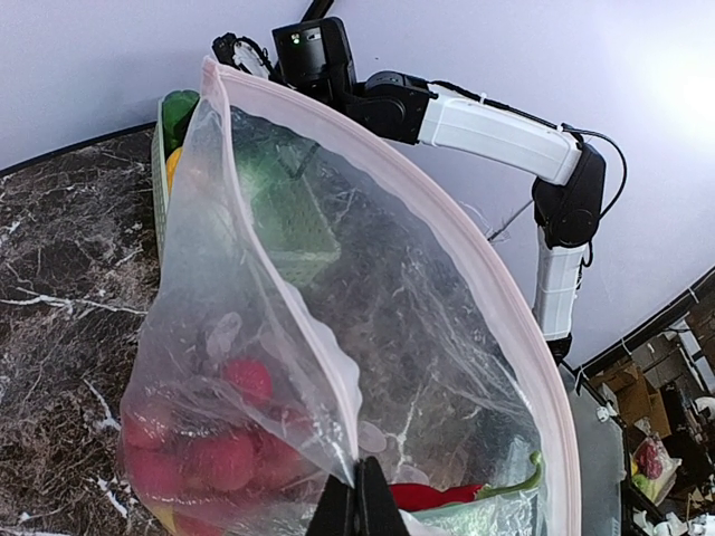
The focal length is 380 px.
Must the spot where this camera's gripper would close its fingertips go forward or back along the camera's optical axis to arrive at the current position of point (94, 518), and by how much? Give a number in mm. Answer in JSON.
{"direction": "forward", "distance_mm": 124}

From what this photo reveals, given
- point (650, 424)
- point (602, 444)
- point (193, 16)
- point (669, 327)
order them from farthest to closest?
point (650, 424) → point (602, 444) → point (669, 327) → point (193, 16)

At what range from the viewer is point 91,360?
300 mm

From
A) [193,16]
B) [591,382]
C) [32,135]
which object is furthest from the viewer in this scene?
[591,382]

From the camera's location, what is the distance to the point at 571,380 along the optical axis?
2.560ft

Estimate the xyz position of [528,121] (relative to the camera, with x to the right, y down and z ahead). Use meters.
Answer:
(0.191, -0.157, 0.353)

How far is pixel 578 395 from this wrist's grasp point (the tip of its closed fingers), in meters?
0.89

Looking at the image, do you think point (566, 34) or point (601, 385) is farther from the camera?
point (601, 385)

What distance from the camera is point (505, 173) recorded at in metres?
0.70

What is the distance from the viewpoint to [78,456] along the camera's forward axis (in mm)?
241

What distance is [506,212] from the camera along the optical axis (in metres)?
0.74

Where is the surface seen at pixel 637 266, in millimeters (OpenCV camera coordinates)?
(608, -7, 647)

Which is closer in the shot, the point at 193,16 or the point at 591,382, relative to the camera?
the point at 193,16

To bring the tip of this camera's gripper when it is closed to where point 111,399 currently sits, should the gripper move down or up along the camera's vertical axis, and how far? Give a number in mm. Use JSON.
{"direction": "down", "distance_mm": 64}

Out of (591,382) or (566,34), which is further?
(591,382)

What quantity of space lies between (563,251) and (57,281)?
583mm

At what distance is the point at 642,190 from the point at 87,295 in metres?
0.90

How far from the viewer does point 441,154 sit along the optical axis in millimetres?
740

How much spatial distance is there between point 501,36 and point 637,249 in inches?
19.85

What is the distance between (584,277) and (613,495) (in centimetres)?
50.3

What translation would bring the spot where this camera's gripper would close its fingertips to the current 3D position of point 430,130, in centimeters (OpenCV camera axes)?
(7.9, -19.1, 26.2)

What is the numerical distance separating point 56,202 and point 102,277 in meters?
0.13

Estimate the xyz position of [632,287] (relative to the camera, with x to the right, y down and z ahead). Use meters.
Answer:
(0.614, 0.039, 0.668)

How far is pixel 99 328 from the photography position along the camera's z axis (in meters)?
0.32

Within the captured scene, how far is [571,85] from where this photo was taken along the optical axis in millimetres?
570

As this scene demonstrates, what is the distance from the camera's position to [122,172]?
1.505 feet

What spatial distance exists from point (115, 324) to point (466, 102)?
41.6cm
